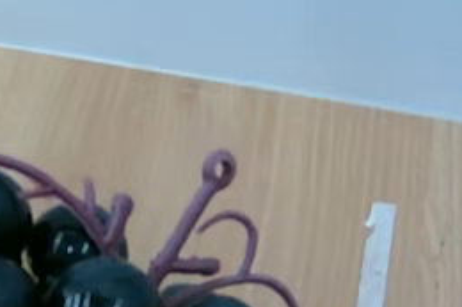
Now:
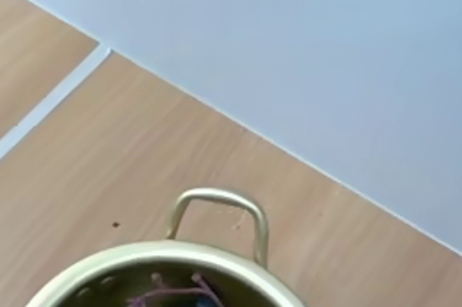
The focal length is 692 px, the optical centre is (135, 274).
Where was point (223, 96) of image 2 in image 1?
out of view
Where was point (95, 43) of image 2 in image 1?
out of view
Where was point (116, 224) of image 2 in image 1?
out of view
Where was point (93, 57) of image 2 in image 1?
out of view
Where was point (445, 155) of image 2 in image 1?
out of view
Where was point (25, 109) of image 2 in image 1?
out of view
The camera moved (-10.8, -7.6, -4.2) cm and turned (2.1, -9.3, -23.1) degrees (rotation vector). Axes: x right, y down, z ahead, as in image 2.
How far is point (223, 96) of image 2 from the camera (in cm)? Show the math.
Match in image 1: out of view, so can't triangulate
Depth by eye ≈ 48.0 cm
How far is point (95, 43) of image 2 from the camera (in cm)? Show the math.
Match in image 1: out of view, so can't triangulate
Depth by eye ≈ 53.0 cm
